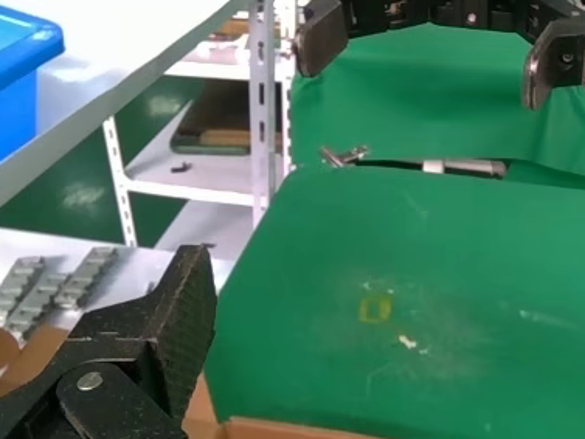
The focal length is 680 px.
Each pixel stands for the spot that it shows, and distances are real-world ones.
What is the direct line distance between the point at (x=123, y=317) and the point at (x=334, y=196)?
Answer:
Roughly 73.8 cm in a straight line.
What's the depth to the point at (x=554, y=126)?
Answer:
Maybe 131.4 cm.
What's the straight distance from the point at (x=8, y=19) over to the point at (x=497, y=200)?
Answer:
Approximately 61.7 cm.
